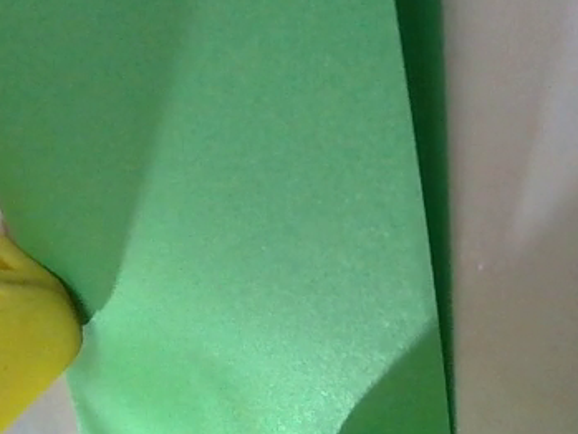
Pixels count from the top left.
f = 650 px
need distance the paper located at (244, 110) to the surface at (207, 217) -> 1.8 centimetres
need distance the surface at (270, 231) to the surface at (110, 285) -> 4.6 centimetres
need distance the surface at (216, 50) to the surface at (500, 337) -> 4.2 centimetres
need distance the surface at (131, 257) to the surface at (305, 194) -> 4.3 centimetres
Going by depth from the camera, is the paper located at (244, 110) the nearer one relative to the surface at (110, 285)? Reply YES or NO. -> YES
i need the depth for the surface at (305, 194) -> 7.1 centimetres
